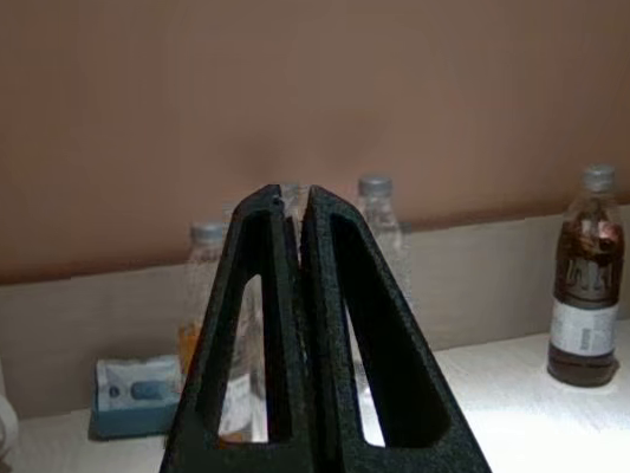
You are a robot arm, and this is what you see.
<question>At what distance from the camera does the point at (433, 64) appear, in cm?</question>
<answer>Approximately 83.2 centimeters.</answer>
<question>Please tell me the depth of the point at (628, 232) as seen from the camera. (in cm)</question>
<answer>Approximately 95.2 centimeters.</answer>
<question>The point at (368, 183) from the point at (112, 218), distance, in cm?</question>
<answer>Approximately 26.1 centimeters.</answer>
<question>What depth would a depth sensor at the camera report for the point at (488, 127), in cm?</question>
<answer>Approximately 88.0 centimeters.</answer>
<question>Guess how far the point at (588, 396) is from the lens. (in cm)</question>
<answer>Approximately 82.6 centimeters.</answer>
